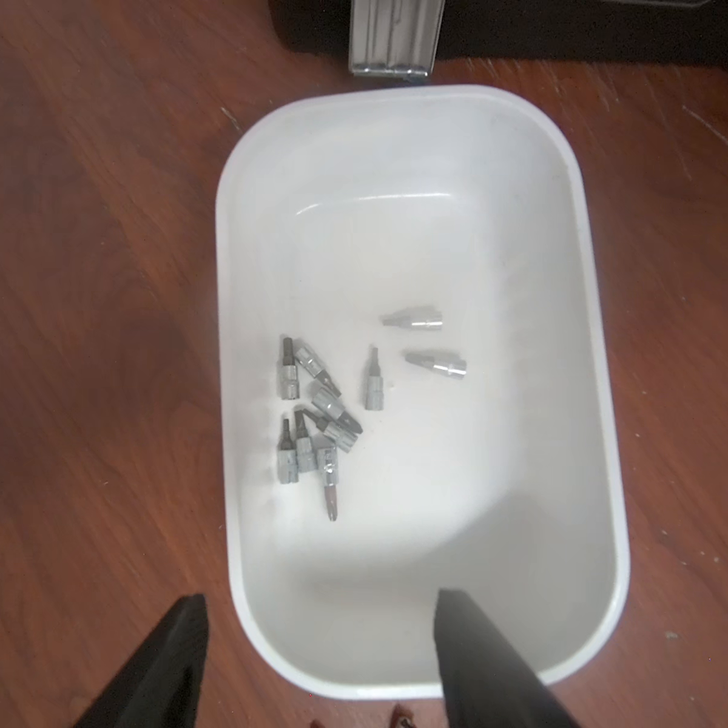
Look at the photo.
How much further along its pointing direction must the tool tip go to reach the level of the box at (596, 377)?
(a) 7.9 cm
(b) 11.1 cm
(b)
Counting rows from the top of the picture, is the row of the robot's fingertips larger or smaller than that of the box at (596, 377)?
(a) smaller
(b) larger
(b)
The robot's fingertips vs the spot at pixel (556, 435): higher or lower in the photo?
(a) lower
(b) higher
(a)
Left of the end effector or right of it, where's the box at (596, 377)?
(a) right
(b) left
(a)
